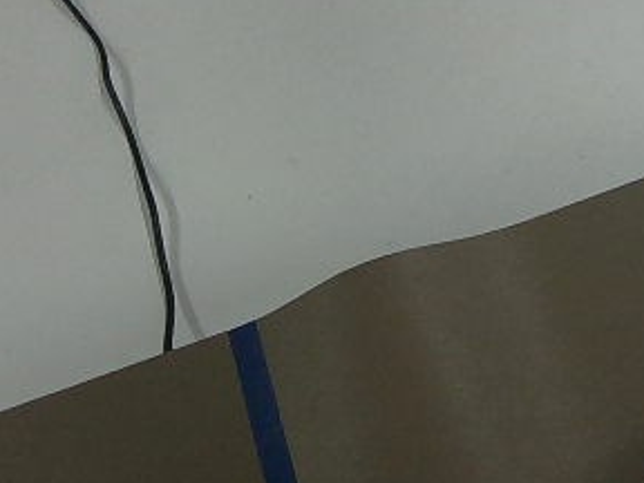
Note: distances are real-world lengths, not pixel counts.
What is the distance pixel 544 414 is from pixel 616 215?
0.074 meters

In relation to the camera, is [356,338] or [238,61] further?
[238,61]

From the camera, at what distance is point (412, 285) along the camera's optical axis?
350 mm

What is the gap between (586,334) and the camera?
0.330 m

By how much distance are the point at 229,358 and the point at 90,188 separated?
0.214 meters

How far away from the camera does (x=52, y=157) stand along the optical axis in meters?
0.556

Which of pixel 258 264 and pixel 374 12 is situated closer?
pixel 258 264

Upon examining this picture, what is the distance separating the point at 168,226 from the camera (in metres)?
0.517

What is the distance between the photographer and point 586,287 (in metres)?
0.337

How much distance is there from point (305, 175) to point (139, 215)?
0.276 feet

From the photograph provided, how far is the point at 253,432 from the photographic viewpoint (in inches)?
13.40

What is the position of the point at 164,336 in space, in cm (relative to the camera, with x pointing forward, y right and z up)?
(48.7, -7.1, -4.3)

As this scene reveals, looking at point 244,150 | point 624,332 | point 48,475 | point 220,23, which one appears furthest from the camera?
point 220,23

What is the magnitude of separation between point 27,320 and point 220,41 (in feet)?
0.584

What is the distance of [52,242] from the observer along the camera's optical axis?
52.9 cm

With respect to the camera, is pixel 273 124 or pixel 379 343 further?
pixel 273 124

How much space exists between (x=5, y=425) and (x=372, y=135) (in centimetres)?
23.0

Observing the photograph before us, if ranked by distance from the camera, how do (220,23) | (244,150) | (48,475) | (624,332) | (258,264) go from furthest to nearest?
(220,23) > (244,150) > (258,264) > (48,475) > (624,332)

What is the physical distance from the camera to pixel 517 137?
49.5 centimetres

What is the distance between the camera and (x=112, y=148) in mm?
549

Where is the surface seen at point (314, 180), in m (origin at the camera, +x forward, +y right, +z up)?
(0.510, -0.004, 0.030)

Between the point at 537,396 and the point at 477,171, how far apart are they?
186mm

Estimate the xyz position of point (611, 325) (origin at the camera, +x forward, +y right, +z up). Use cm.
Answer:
(32.9, 9.3, -2.7)
